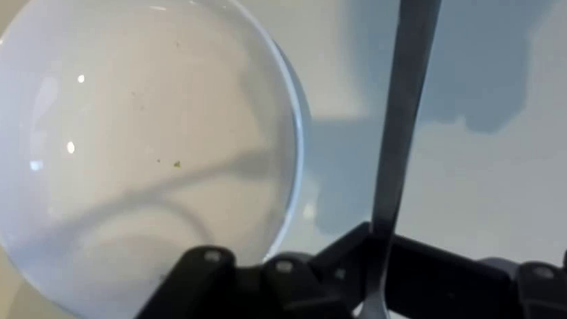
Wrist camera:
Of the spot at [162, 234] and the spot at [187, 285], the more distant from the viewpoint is the spot at [162, 234].
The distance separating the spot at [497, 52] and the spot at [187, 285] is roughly 20.3 centimetres.
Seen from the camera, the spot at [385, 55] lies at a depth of 26.4 centimetres.
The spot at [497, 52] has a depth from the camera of 25.1 centimetres.
